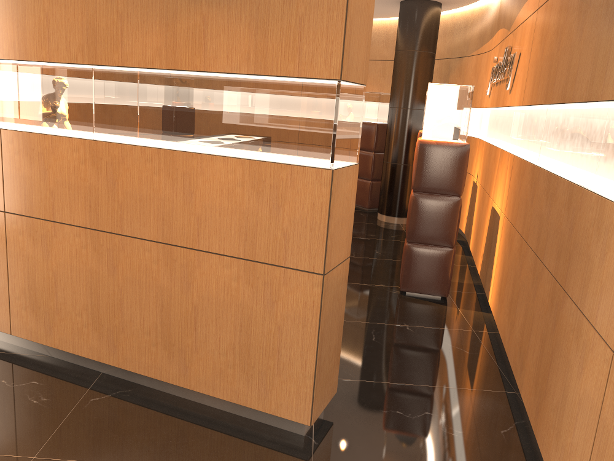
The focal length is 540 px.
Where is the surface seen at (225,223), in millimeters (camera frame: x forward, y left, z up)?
(2815, 420, 37)

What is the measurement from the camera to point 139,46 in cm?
282

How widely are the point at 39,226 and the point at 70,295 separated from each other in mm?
461

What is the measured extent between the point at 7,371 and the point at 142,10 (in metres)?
2.30

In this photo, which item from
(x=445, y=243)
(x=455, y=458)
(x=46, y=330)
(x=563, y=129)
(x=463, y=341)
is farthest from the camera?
(x=445, y=243)

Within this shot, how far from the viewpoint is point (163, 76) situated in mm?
2800

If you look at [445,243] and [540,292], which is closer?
[540,292]

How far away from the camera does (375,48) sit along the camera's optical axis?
32.8ft

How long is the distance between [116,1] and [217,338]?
6.05ft

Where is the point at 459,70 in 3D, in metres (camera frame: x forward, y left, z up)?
(8.39, -2.35, 2.47)

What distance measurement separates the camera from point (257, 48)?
257cm

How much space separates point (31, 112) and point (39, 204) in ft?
1.77

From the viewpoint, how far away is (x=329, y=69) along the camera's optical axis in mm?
2455

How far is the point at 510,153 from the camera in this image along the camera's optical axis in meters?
4.78

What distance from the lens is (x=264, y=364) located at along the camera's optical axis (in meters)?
2.88

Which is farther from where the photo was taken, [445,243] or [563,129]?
[445,243]

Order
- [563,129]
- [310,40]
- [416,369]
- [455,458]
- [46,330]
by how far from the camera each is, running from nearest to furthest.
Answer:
[310,40] < [455,458] < [563,129] < [46,330] < [416,369]

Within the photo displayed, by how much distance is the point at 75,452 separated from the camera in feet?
8.73

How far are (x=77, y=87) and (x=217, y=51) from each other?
3.02ft

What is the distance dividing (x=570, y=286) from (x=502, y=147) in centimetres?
293

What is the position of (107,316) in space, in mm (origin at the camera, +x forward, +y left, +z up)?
(3248, 1191, -514)

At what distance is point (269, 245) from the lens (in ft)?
8.99

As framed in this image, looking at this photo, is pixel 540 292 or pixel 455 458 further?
pixel 540 292
